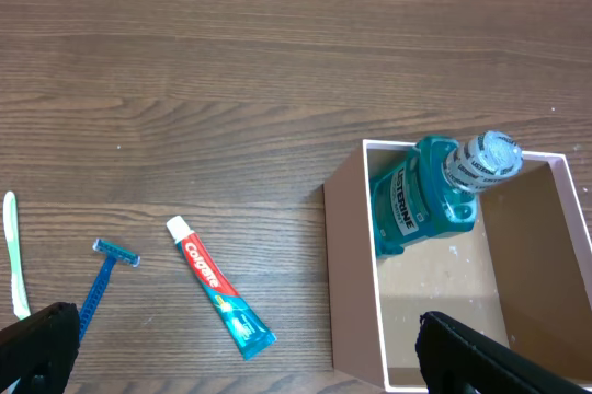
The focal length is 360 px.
Query: If this photo were flipped horizontally, which side would the green-and-white toothbrush at (20, 302) be on, left or right?
Result: right
Query: After rotating the image 180 degrees, is the green-and-white toothbrush at (20, 302) on the right or left of the bottle at (424, 193)?
Result: right
Query: Between the claim that the red-and-teal toothpaste tube at (253, 337) is further left than the blue razor at (117, 253) and the claim that the blue razor at (117, 253) is further left than the red-and-teal toothpaste tube at (253, 337), which is correct, the first claim or the second claim?
Result: the second claim
Query: Turn the image upside down: which of the green-and-white toothbrush at (20, 302) or the bottle at (424, 193) would now appear lower?
Result: the bottle
Query: Numbering them 1 and 2 from the right in this photo, which gets number 1, the bottle at (424, 193) or the red-and-teal toothpaste tube at (253, 337)?
Result: the bottle
Query: Reading the photo row by row from the bottom, which of the blue razor at (117, 253) or the red-and-teal toothpaste tube at (253, 337) would you reach first?
Result: the red-and-teal toothpaste tube
